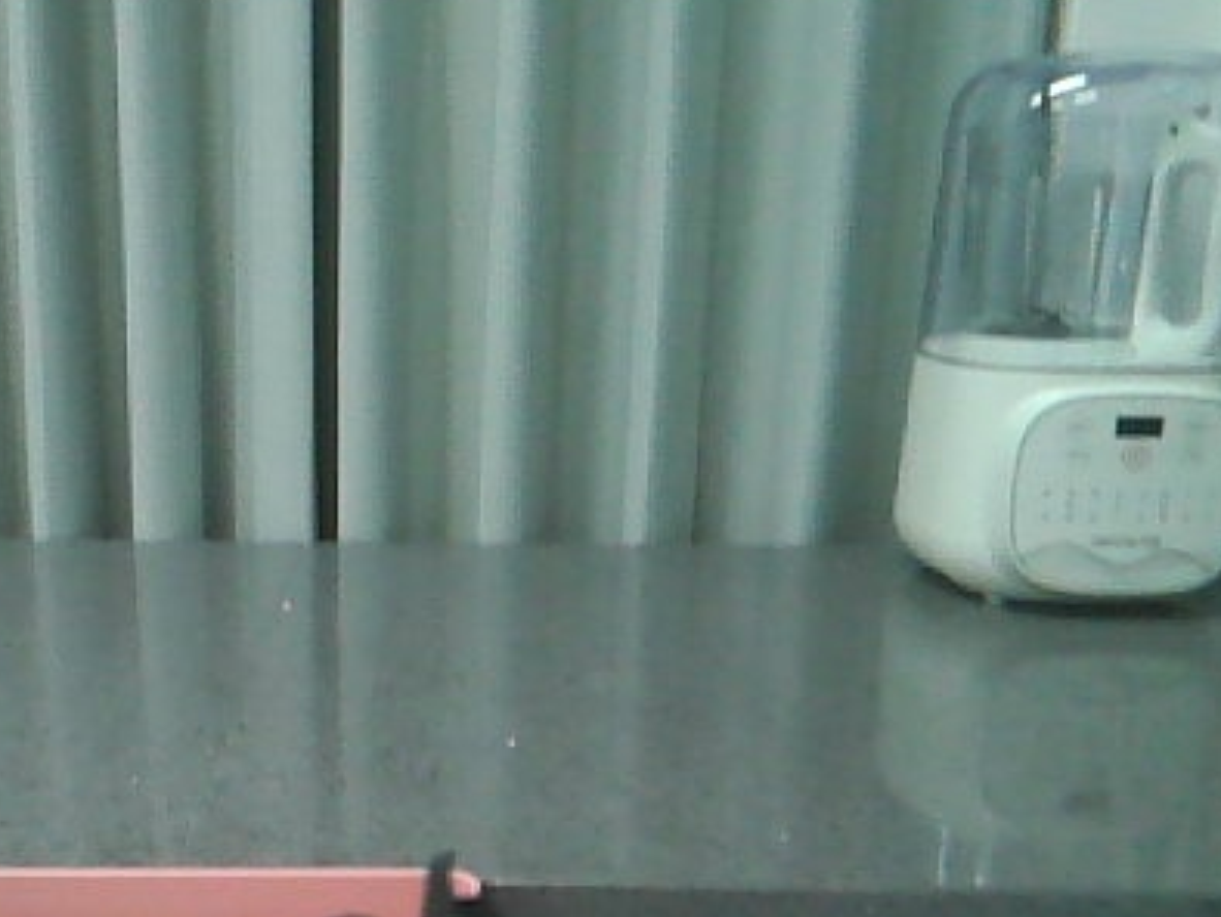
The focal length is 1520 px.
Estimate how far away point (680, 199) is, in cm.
115.7
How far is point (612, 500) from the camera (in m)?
1.24
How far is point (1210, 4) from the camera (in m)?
1.11
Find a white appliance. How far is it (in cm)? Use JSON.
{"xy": [1073, 460], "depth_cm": 96.8}
